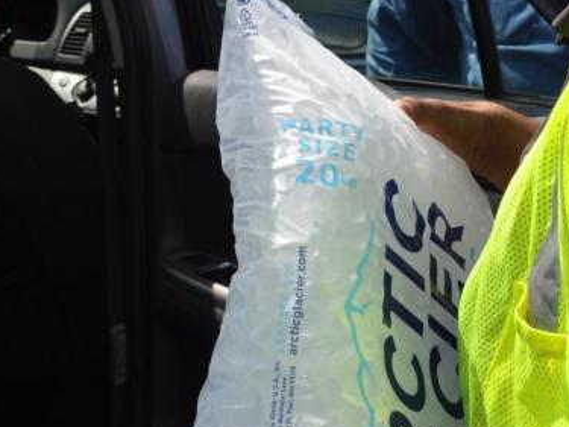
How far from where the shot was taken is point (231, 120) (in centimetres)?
205

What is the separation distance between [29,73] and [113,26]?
0.29 metres

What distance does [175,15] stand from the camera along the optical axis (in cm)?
279

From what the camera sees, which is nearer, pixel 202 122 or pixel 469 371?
pixel 469 371

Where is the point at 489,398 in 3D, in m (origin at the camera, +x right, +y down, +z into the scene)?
(0.20, 0.18, 1.57)

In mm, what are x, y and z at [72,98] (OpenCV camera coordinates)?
(-484, -263, 3590)

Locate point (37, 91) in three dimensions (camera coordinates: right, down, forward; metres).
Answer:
(-0.47, -0.23, 2.99)

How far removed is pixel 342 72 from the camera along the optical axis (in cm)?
211

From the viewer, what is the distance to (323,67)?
6.85 feet

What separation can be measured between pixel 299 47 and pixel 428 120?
0.21 metres

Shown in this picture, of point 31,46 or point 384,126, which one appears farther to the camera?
point 31,46

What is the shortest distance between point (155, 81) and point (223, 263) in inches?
13.5

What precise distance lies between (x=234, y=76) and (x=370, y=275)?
1.18ft

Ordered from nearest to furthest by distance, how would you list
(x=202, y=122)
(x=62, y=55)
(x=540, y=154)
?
(x=540, y=154) → (x=202, y=122) → (x=62, y=55)

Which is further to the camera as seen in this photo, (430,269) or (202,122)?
(202,122)

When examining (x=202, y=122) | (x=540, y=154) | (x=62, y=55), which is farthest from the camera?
(x=62, y=55)

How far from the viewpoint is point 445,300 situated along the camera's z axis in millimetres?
1960

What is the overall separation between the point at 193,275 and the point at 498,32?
72 centimetres

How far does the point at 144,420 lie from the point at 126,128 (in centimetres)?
51

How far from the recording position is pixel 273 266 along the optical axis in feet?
6.30

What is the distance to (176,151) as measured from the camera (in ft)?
8.96

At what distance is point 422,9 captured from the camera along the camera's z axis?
304 cm

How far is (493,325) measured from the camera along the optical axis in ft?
5.06
